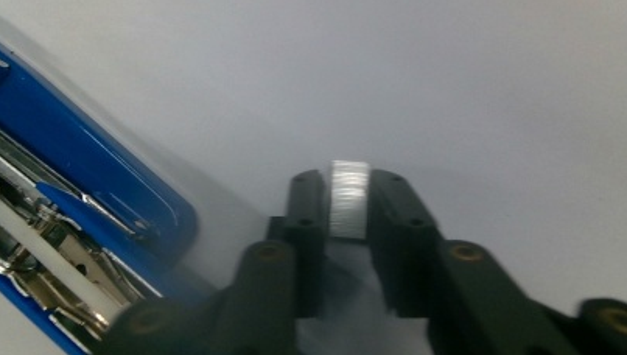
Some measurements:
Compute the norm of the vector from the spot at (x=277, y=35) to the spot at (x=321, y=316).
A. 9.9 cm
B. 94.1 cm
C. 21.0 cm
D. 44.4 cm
A
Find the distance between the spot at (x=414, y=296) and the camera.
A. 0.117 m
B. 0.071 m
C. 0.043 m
B
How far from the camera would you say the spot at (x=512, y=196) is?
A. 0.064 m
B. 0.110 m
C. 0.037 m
B
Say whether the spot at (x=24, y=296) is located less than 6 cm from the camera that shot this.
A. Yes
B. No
B
